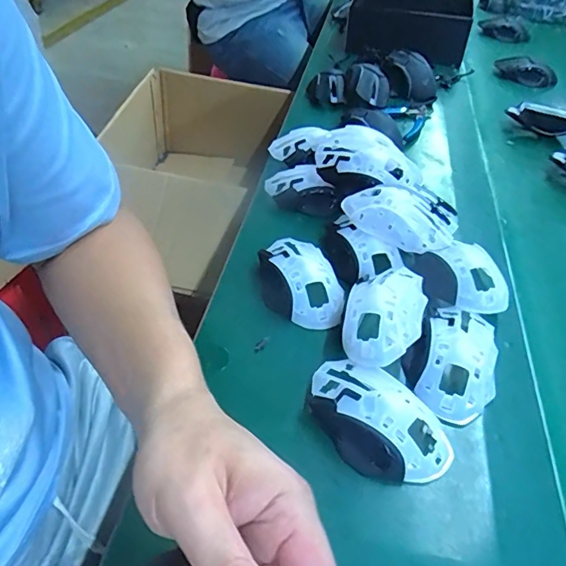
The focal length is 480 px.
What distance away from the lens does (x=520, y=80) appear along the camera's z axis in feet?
2.988

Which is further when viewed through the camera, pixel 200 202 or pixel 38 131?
pixel 200 202

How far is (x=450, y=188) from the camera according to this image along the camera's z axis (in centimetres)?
64.5

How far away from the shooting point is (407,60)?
824mm

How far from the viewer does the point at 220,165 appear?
44.88 inches

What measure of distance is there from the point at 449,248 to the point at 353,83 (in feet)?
1.365

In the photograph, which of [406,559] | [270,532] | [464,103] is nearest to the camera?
[270,532]

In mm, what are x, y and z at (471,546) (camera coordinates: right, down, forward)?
(126, 176, 325)

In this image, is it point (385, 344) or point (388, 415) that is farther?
point (385, 344)

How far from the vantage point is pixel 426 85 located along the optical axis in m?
0.805

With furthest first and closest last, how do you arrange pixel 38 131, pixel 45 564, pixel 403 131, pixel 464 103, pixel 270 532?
1. pixel 464 103
2. pixel 403 131
3. pixel 45 564
4. pixel 38 131
5. pixel 270 532

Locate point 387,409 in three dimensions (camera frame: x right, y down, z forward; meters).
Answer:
(0.077, 0.093, 0.355)

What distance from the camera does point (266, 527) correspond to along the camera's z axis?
213mm

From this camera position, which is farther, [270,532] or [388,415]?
[388,415]

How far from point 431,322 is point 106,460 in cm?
31.9

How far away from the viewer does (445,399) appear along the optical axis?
0.385 metres

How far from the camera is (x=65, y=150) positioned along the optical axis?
319mm

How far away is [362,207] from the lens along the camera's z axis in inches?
19.60

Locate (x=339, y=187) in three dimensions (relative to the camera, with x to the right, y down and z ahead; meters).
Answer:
(0.066, -0.112, 0.560)

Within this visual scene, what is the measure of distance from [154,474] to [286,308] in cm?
25.6

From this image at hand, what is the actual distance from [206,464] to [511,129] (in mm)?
756

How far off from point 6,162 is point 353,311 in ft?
0.918

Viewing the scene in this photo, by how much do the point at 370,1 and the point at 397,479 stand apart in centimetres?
101.9
